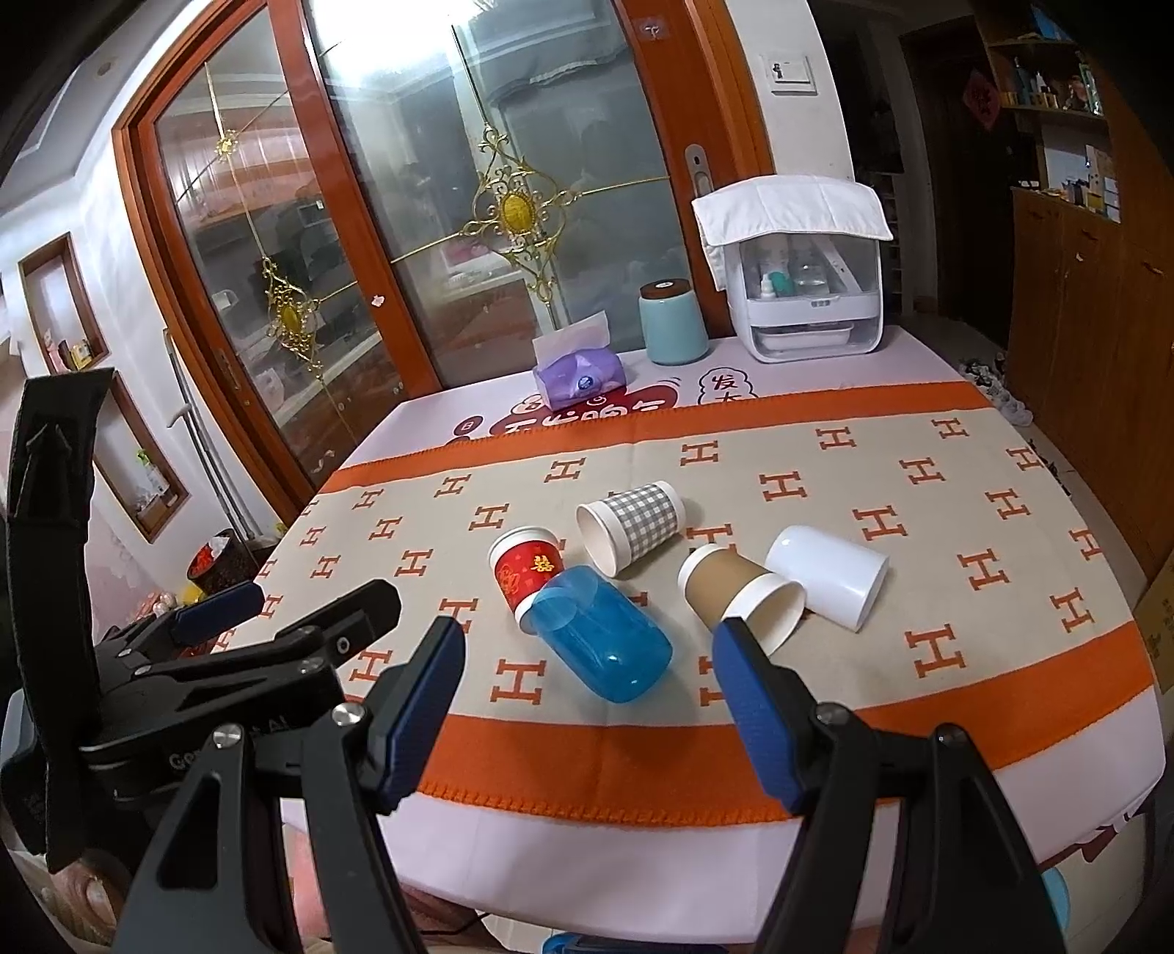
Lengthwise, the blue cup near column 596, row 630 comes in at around 111 millimeters.
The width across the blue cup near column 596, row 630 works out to 67 millimeters.
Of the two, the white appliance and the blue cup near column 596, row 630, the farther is the white appliance.
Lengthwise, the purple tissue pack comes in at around 139 millimeters.
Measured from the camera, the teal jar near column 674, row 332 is 701 millimeters away.
